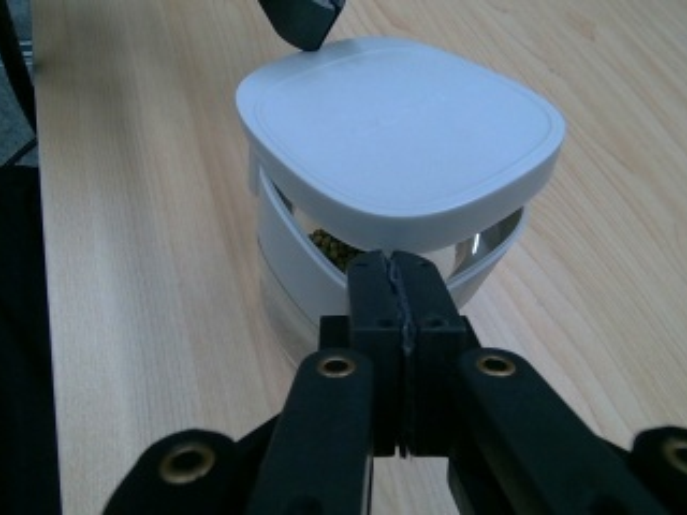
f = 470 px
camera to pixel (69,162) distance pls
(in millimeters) ~253 millimeters
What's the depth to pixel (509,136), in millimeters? ~129 millimeters
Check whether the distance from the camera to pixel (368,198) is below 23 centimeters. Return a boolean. true
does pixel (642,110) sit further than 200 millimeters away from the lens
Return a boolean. true
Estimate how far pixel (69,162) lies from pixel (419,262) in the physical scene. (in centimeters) ~23.2 centimeters
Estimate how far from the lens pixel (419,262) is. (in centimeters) ~9.8 centimeters
